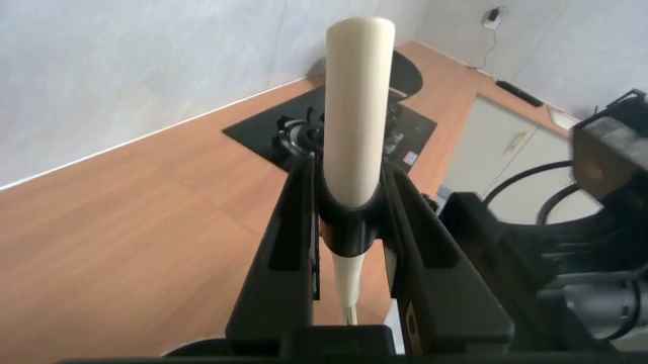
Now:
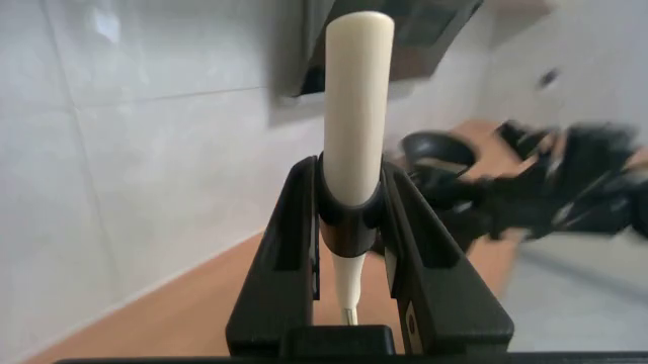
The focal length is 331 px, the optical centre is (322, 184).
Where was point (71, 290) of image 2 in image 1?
out of view
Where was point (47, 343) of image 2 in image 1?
out of view
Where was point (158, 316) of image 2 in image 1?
out of view
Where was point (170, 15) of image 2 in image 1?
out of view
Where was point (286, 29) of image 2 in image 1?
out of view
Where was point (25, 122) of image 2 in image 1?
out of view
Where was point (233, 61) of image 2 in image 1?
out of view
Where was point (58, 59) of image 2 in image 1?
out of view
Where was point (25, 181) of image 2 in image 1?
out of view
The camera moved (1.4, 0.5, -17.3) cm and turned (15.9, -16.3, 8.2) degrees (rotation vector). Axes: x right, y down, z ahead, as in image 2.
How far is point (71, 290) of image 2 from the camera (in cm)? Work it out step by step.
In image 1: out of view, so can't triangulate
Depth by eye ≈ 56.0 cm
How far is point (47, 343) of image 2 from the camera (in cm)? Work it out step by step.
In image 1: out of view, so can't triangulate
Depth by eye ≈ 54.6 cm
